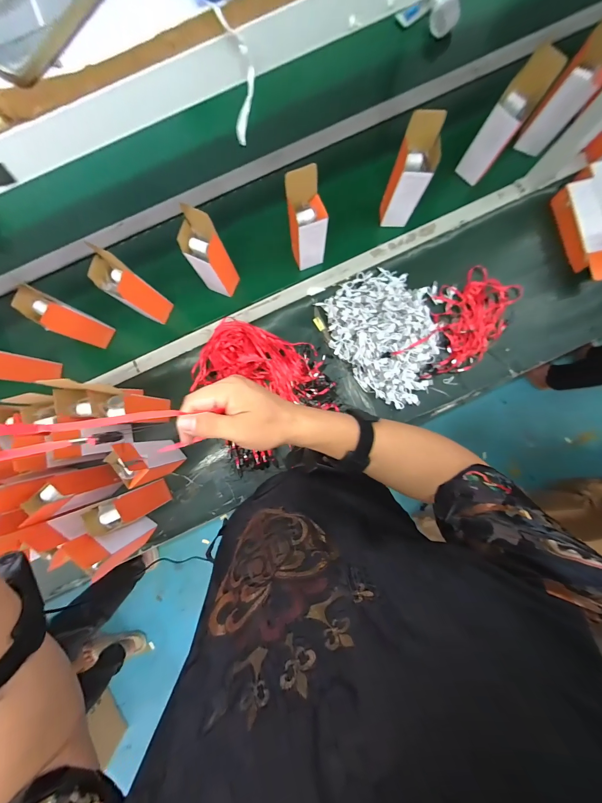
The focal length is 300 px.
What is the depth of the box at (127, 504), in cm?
65.8
